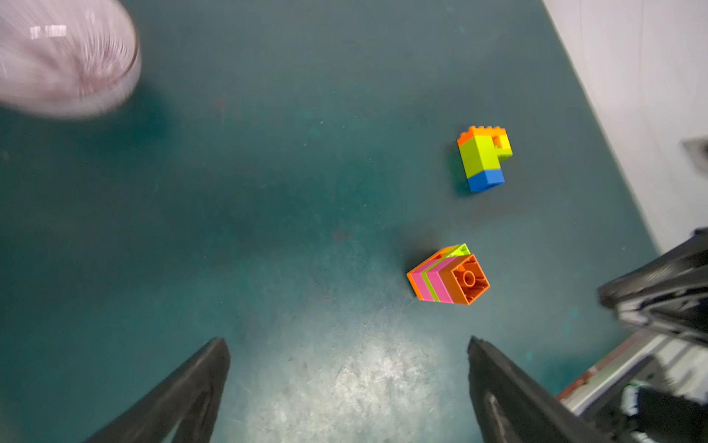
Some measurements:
**Question:** Determine the axial distance between the fingertips and the lime-and-blue build located at (x=483, y=143).
**Answer:** 279 mm

**Question:** I need to point straight at the lime-and-blue build located at (x=483, y=143). How much left/right, how much up/down?
**Answer:** 181 mm right, then 17 mm up

